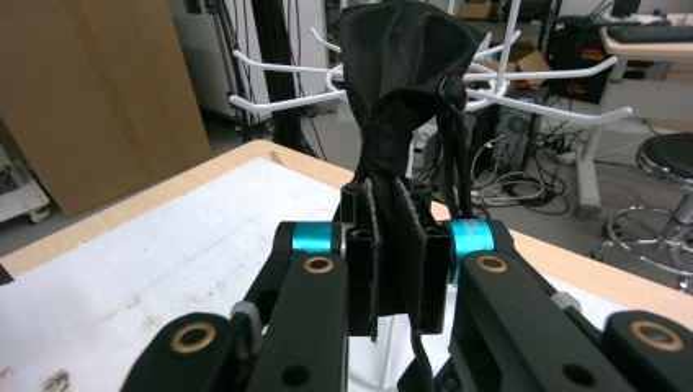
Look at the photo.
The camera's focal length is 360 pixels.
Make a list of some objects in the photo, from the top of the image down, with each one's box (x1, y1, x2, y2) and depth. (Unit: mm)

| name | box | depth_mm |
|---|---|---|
| large cardboard box | [0, 0, 211, 216] | 1573 |
| black keyboard | [606, 24, 693, 44] | 1059 |
| wooden desk | [575, 29, 693, 216] | 1391 |
| large cardboard box | [476, 41, 551, 88] | 2377 |
| black computer tower | [490, 87, 549, 173] | 1526 |
| black computer tower | [464, 105, 499, 178] | 1491 |
| black stool | [595, 134, 693, 291] | 902 |
| wooden desk | [0, 142, 693, 330] | 333 |

